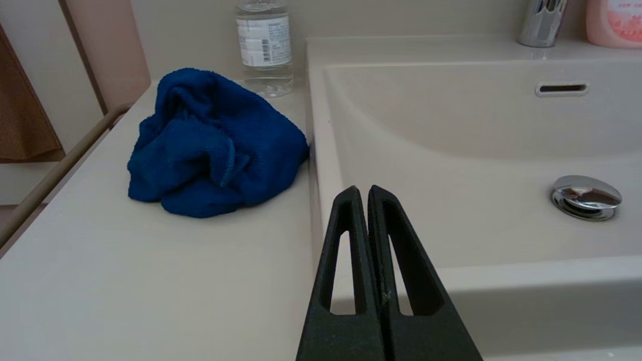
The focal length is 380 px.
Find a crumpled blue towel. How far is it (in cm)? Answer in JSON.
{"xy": [212, 144], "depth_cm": 26.6}
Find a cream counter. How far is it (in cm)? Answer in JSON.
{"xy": [101, 282], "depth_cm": 25.5}
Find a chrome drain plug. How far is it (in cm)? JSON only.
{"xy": [585, 197], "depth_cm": 42.2}
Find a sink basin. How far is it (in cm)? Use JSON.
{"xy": [459, 158], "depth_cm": 49.2}
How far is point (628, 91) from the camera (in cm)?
47.5
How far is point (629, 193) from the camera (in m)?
0.451
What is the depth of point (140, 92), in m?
0.587
